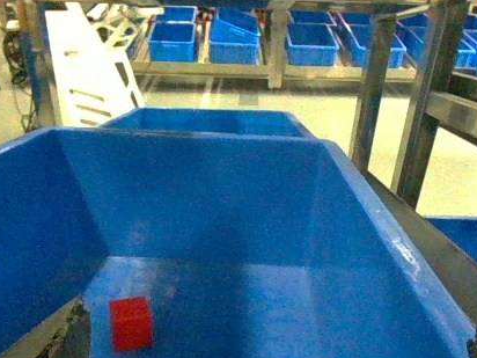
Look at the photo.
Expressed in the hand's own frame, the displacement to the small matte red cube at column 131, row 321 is 4.4in left, 8.9in down and 9.5in forward.
